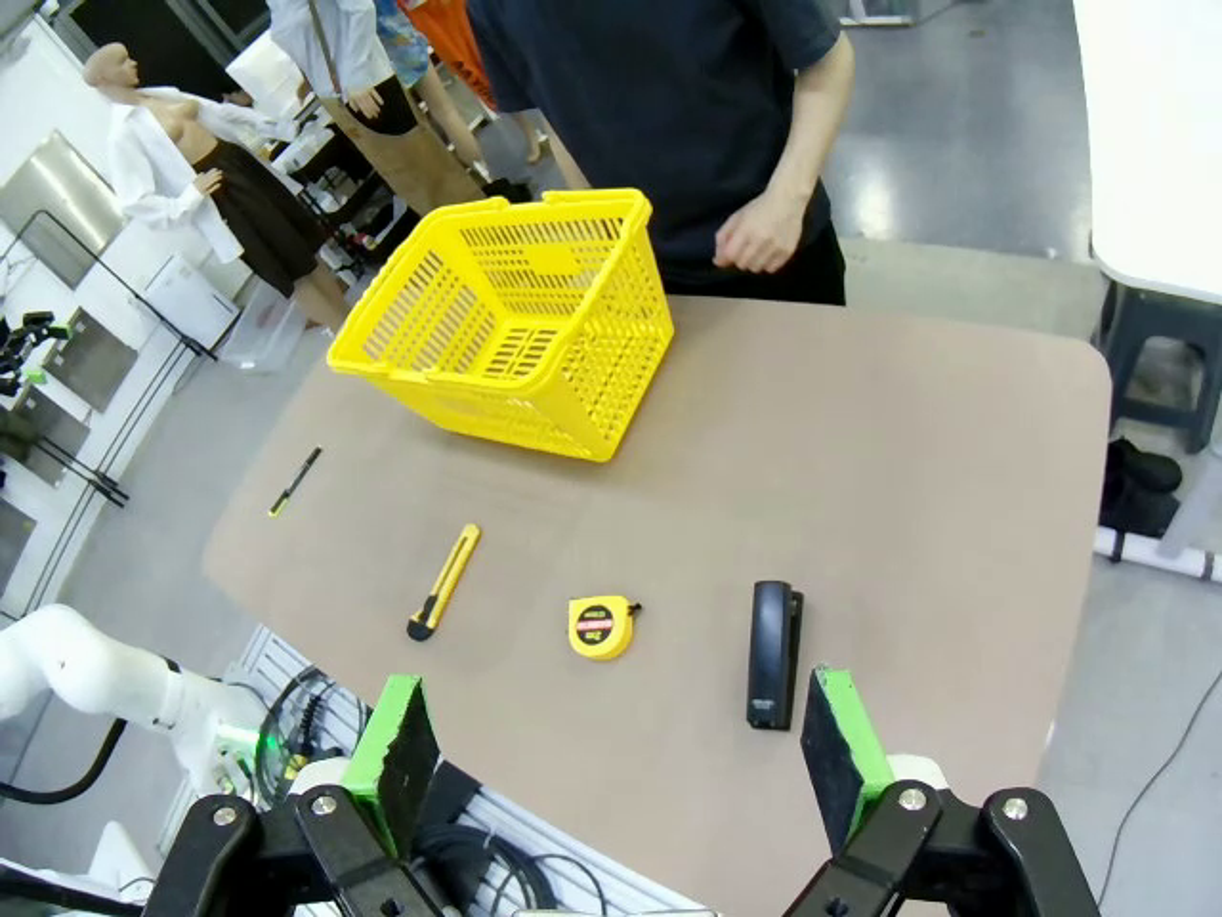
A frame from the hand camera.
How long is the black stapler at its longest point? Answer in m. Roughly 0.117 metres.
